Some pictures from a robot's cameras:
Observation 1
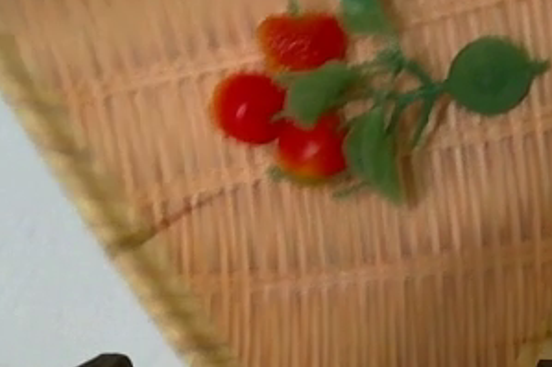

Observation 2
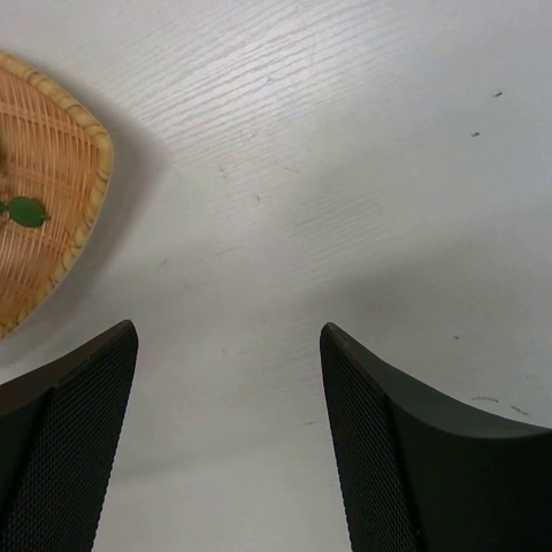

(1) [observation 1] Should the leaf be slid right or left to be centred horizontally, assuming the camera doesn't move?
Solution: left
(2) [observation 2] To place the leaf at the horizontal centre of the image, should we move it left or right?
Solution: right
